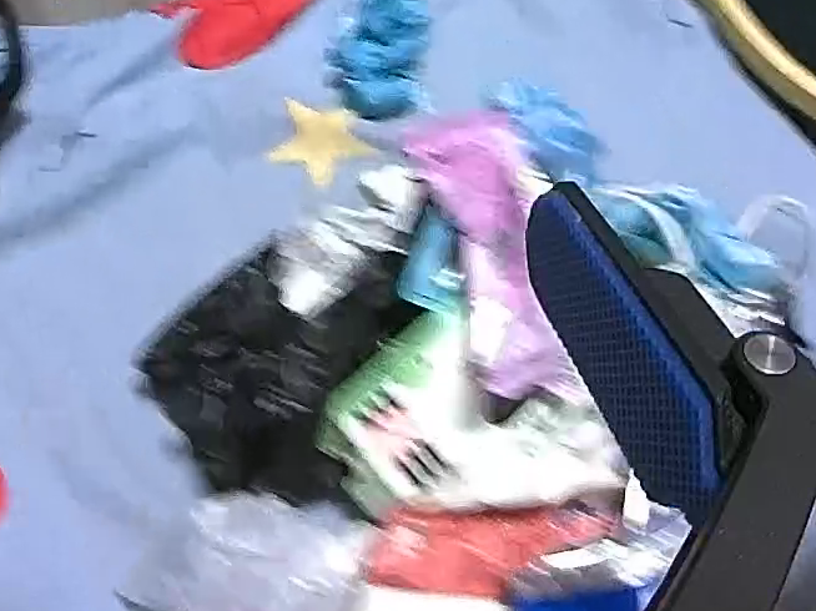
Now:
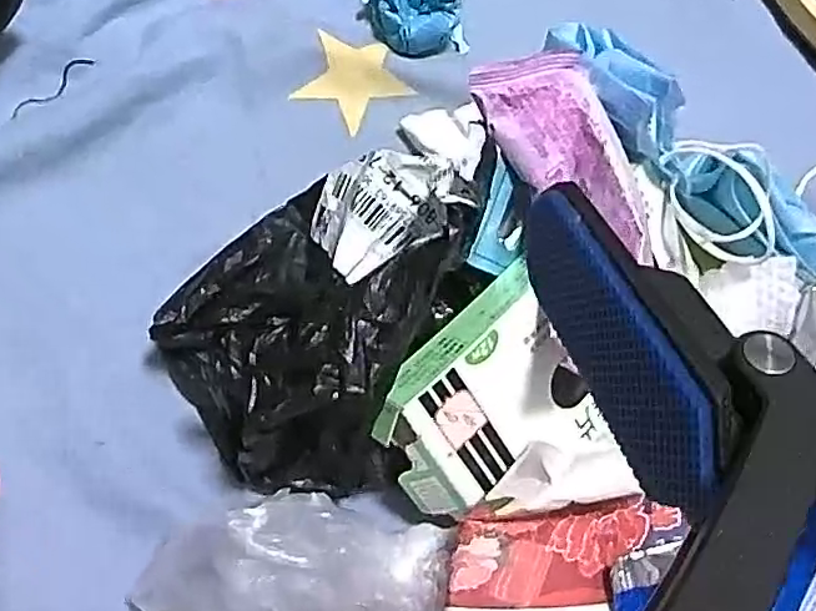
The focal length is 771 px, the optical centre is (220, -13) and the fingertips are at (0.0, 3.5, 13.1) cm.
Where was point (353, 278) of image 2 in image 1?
[307, 316]
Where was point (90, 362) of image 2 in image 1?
[87, 389]
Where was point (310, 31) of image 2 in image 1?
[280, 100]
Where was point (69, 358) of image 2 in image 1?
[68, 386]
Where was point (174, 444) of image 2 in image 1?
[157, 458]
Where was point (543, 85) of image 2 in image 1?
[468, 142]
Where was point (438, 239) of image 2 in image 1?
[377, 281]
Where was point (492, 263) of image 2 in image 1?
[426, 299]
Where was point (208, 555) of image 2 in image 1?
[180, 547]
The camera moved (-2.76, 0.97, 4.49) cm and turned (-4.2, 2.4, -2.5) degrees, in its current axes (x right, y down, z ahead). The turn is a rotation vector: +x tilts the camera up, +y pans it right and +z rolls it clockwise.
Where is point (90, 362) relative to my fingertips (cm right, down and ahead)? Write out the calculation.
Match in image 1: (87, 389)
Lens distortion: too large to triangulate
Depth ≈ 24.5 cm
Right of the camera ≈ -4.6 cm
Down from the camera ≈ 13.2 cm
From the fingertips = (right, down, depth) - fingertips = (-4.6, 13.2, 24.5) - (0.0, 3.5, 13.1) = (-4.6, 9.7, 11.4) cm
Would the fingertips close on that exact spot? no
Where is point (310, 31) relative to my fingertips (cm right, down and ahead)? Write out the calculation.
Match in image 1: (280, 100)
Lens distortion: small
Without the rotation = (280, 100) rotated by (4.2, -2.4, 2.5) degrees = (244, 44)
Parallax in x = 244 - 310 = -66 px
Pixels from centre = 244 - 220 = 24 px
Depth = (focal length * move right - pixels from centre * move ahead) / parallax = (771 * (-2.76) - 24 * 4.49) / (-66) = (-2127.96 - 107.76) / (-66) = -2235.72 / (-66) = 33.9 cm
Right of the camera = (x - centre x) * depth / focal length = (310 - 220) * 33.9 / 771 = 4.0 cm
Down from the camera = (y - centre y) * depth / focal length = (31 - (-13)) * 33.9 / 771 = 1.9 cm
From the fingertips = (right, down, depth) - fingertips = (4.0, 1.9, 33.9) - (0.0, 3.5, 13.1) = (4.0, -1.6, 20.8) cm
Would the fingertips close on that exact spot? no
